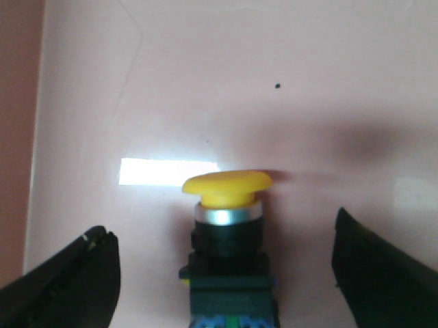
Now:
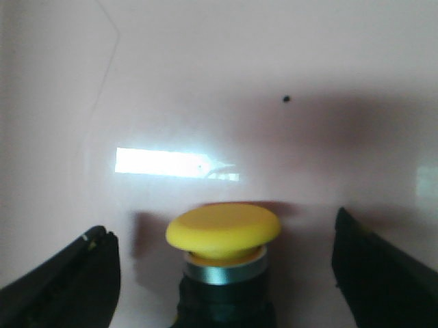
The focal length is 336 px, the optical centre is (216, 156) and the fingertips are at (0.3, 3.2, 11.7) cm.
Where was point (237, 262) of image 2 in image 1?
[238, 207]
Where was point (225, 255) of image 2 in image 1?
[229, 201]
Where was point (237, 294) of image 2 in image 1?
[238, 233]
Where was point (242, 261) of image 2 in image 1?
[242, 206]
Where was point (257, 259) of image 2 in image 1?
[254, 206]
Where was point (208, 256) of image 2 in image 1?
[215, 203]
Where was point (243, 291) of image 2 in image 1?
[243, 230]
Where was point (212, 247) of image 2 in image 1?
[218, 194]
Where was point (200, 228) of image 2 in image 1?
[208, 180]
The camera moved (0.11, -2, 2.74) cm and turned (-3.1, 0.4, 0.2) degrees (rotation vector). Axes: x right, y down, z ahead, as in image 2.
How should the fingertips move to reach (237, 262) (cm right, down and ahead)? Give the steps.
Match in image 1: (238, 207)
Lens distortion: small
With the camera's turn undone = (238, 207) rotated by (3.1, -0.4, -0.2) degrees = (236, 188)
Parallax in y = 188 - 262 = -74 px
Pixels from centre = 188 - 156 = 32 px
Depth = (focal length · move down - pixels from centre · move ahead) / parallax = (336 · (-2) - 32 · 2.74) / (-74) = (-672 - 87.68) / (-74) = -759.68 / (-74) = 10.3 cm
Right of the camera = (x - centre x) · depth / focal length = (237 - 216) · 10.3 / 336 = 0.6 cm
Down from the camera = (y - centre y) · depth / focal length = (262 - 156) · 10.3 / 336 = 3.2 cm
From the fingertips = (right, down, depth) - fingertips = (0.6, 3.2, 10.3) - (0.3, 3.2, 11.7) = (0.3, 0.0, -1.4) cm
Between the fingers? yes
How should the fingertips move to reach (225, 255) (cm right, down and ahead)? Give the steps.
Match in image 1: (229, 201)
Lens distortion: small
With the camera's turn undone = (229, 201) rotated by (3.1, -0.4, -0.2) degrees = (227, 183)
Parallax in y = 183 - 255 = -72 px
Pixels from centre = 183 - 156 = 27 px
Depth = (focal length · move down - pixels from centre · move ahead) / parallax = (336 · (-2) - 27 · 2.74) / (-72) = (-672 - 73.98) / (-72) = -745.98 / (-72) = 10.4 cm
Right of the camera = (x - centre x) · depth / focal length = (225 - 216) · 10.4 / 336 = 0.3 cm
Down from the camera = (y - centre y) · depth / focal length = (255 - 156) · 10.4 / 336 = 3.1 cm
From the fingertips = (right, down, depth) - fingertips = (0.3, 3.1, 10.4) - (0.3, 3.2, 11.7) = (0.0, -0.1, -1.3) cm
Between the fingers? yes
